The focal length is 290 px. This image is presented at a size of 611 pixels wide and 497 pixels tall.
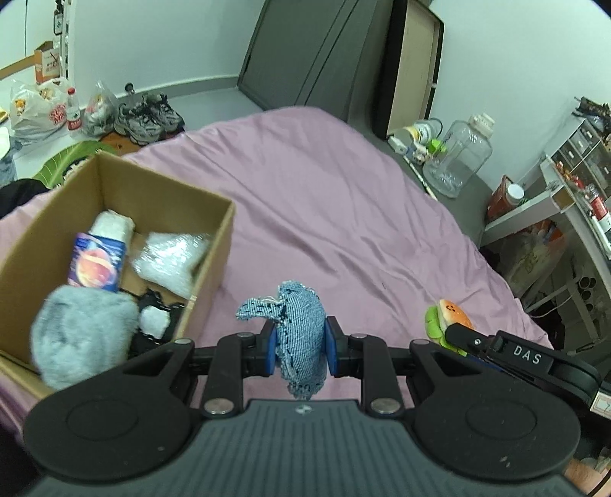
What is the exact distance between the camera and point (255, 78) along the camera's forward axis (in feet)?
4.35

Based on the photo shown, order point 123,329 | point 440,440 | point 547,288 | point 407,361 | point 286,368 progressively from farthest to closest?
point 547,288
point 123,329
point 286,368
point 407,361
point 440,440

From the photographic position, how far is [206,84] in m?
1.25

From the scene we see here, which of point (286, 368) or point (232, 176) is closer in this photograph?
point (286, 368)

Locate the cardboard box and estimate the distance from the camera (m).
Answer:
(214,245), 0.201 m

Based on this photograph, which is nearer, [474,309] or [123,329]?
[123,329]

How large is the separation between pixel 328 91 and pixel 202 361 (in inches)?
49.75

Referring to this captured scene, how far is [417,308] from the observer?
0.36 m

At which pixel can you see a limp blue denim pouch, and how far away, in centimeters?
[302, 337], 12.9 centimeters

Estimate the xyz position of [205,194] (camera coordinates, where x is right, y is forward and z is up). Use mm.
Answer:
(-82, 226, 52)

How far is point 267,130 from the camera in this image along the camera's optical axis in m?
0.45

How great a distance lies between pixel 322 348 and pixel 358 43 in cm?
118.5

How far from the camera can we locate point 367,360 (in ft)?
0.28

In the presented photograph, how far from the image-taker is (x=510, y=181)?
0.68 metres

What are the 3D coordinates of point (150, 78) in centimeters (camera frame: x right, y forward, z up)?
(-71.2, 99.5, 82.6)

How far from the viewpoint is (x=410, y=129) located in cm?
67.9

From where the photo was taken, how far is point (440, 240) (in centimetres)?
45.5

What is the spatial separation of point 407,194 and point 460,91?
63.1cm

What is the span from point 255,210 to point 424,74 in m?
0.79
